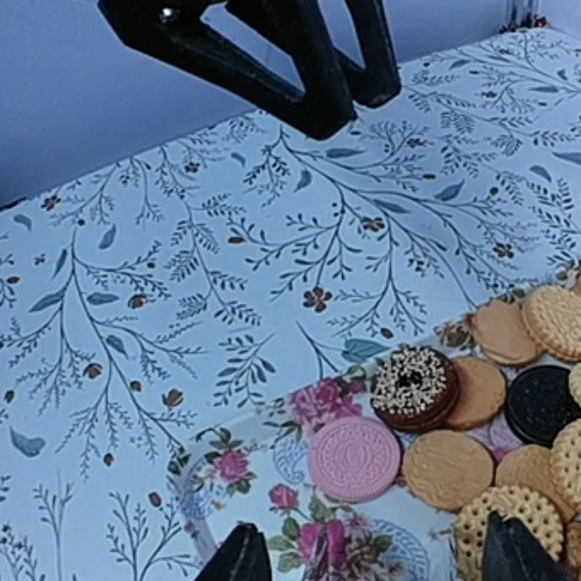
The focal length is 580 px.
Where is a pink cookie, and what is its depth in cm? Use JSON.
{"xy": [354, 462], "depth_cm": 26.2}
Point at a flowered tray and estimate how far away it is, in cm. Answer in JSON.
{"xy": [243, 474], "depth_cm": 26.4}
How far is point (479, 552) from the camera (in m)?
0.218
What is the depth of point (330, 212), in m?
0.408
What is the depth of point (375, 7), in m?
0.194
